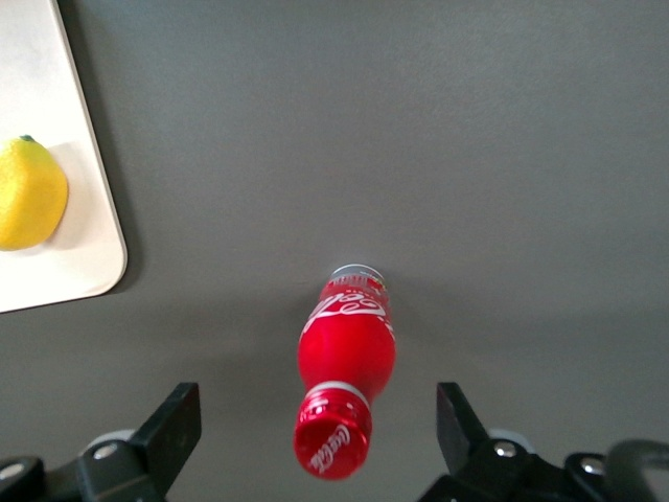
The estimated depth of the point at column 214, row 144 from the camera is 11.9 in.
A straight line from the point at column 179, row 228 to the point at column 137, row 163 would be 2.3 in long.
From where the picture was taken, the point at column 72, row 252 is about 12.7 in away.
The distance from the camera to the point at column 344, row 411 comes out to 5.2 in.
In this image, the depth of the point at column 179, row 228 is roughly 12.4 in.
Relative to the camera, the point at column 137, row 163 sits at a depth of 12.2 in.
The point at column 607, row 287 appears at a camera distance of 12.0 in.
